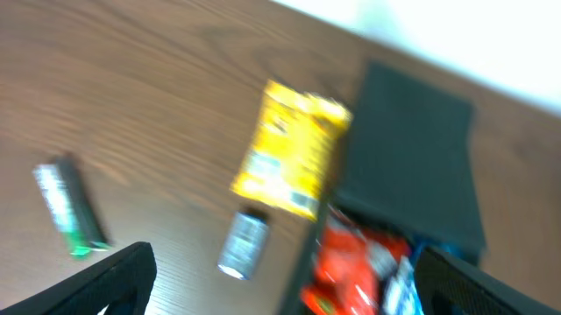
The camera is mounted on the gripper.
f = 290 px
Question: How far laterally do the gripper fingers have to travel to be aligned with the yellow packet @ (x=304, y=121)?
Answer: 1.2in right

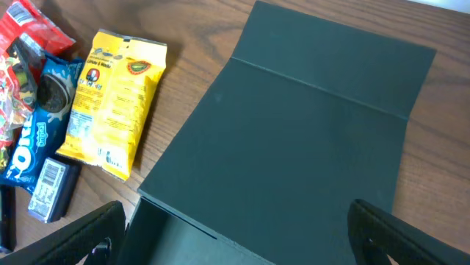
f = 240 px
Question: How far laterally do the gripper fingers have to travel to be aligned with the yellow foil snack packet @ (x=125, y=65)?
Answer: 5.2in left

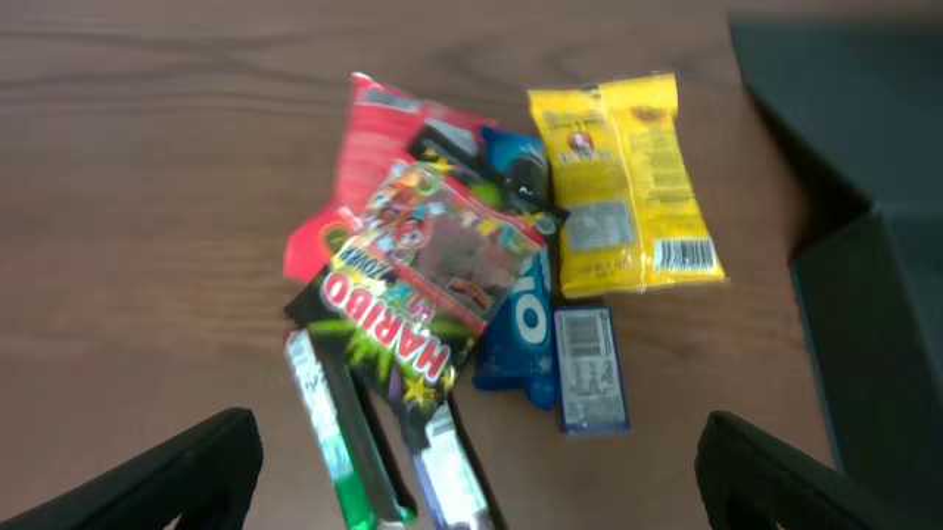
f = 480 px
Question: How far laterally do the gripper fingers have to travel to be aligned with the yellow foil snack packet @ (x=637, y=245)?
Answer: 4.2in right

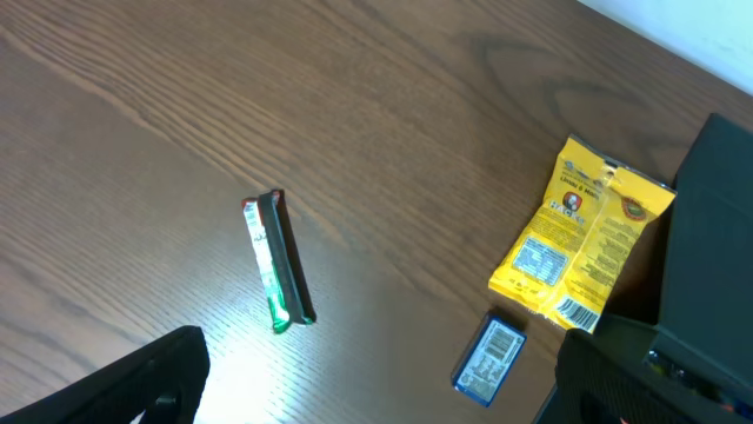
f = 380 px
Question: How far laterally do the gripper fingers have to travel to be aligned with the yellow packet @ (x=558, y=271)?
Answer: 6.6in right

